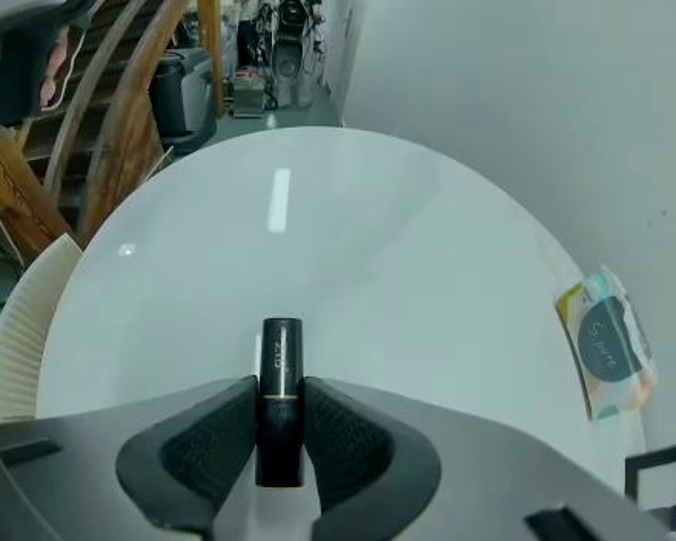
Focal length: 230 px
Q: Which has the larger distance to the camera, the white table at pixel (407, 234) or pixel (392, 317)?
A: white table at pixel (407, 234)
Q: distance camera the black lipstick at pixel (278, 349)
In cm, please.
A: 11
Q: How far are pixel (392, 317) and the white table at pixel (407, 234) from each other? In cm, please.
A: 8
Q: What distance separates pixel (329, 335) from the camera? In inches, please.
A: 5
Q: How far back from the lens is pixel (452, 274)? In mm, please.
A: 192
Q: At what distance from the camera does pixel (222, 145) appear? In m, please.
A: 0.22
